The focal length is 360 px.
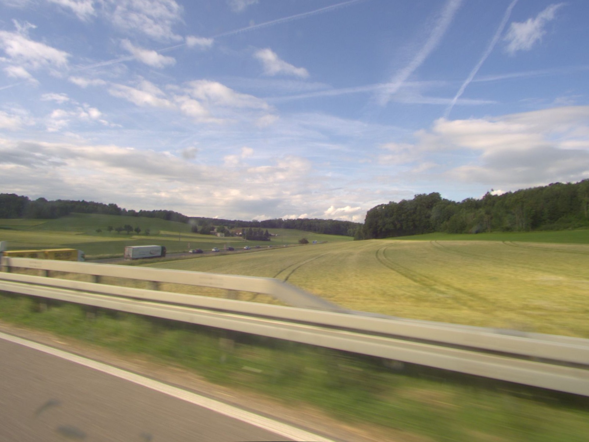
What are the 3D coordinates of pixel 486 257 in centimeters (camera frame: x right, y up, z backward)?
(3251, -593, -6280)

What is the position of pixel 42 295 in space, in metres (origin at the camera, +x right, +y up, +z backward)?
(-3.96, -1.12, -5.47)

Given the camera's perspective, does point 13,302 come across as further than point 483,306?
No

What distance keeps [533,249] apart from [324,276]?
178ft

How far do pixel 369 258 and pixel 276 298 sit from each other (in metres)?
43.9

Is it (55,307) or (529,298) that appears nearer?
(55,307)

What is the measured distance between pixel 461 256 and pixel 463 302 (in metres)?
46.9

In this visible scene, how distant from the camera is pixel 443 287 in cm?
3115

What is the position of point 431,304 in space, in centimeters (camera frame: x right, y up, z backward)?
(876, -516, -2359)

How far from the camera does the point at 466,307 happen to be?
24.1m

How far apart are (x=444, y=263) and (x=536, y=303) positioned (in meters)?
33.6

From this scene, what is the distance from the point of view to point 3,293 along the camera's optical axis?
6.66 m

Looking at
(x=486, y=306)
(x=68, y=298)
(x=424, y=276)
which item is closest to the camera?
(x=68, y=298)

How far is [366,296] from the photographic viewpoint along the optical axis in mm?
28279

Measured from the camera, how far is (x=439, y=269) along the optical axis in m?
47.1

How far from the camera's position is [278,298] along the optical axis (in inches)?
1144

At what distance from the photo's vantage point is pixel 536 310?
21218 mm

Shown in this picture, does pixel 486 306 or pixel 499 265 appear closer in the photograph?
pixel 486 306

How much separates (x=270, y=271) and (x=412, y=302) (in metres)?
28.6

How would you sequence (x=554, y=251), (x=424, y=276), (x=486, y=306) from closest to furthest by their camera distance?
(x=486, y=306)
(x=424, y=276)
(x=554, y=251)

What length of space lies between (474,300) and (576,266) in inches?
1142

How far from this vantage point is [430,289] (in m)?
31.5

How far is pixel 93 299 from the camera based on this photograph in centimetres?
488
